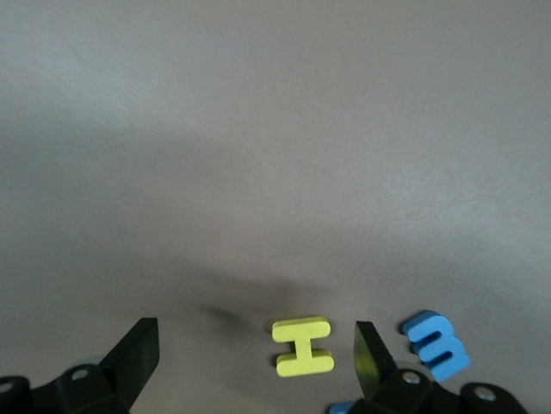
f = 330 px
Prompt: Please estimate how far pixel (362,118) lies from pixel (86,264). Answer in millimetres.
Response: 167 mm

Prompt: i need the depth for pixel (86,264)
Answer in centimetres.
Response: 18.0 cm

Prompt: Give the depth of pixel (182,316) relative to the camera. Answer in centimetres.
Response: 18.5 cm

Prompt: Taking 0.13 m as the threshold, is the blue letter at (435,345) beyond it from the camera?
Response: yes

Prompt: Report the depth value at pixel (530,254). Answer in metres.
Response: 0.186 m

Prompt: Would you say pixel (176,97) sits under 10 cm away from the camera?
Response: no

